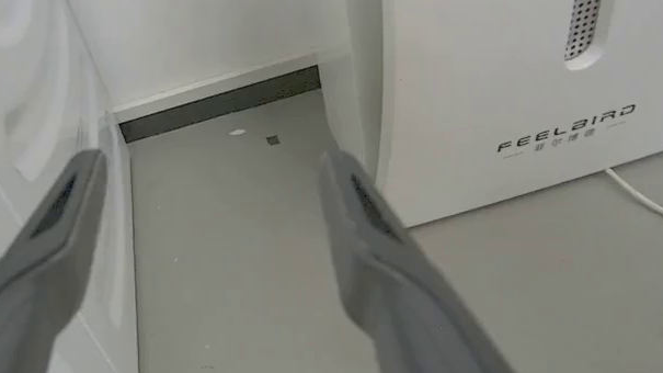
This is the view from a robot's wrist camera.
- From the camera's point of view, is the spot at pixel (x=653, y=33) more than 70 cm away?
a) No b) Yes
- a)
- What's the z-distance of the spot at pixel (x=25, y=329) from the camera?
a) 4.1 cm b) 6.6 cm
- b)
- Of the spot at pixel (x=469, y=55) and the spot at pixel (x=595, y=318), which lies nearer to the camera?
a) the spot at pixel (x=595, y=318) b) the spot at pixel (x=469, y=55)
- b)
- Which is farther out, the spot at pixel (x=616, y=269) or the spot at pixel (x=169, y=34)?
a) the spot at pixel (x=616, y=269) b) the spot at pixel (x=169, y=34)
- b)
- how far apart the spot at pixel (x=13, y=40) and the spot at pixel (x=469, y=55)
a) 74.3 cm b) 39.0 cm
- b)
- What is the direct line distance between the spot at pixel (x=169, y=34) and the spot at pixel (x=653, y=33)?
a) 225.7 cm b) 56.2 cm c) 89.4 cm d) 142.0 cm
- b)
- Is the spot at pixel (x=13, y=40) in excess of 30 cm from the lens?
a) Yes b) No
- a)
